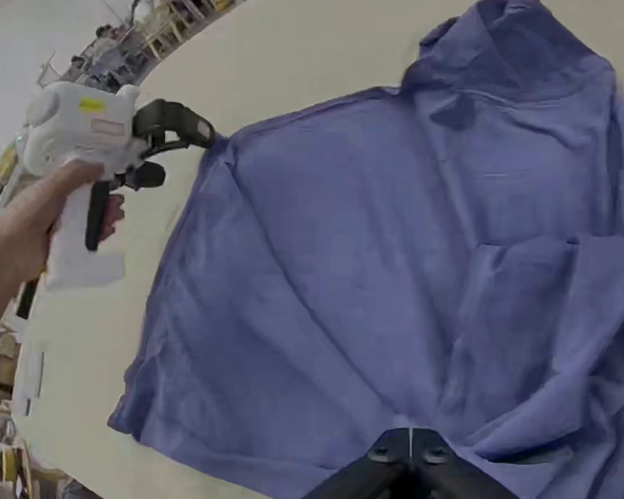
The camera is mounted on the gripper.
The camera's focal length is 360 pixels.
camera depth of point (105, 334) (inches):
19.4
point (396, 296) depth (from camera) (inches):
9.6
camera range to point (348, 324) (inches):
10.2
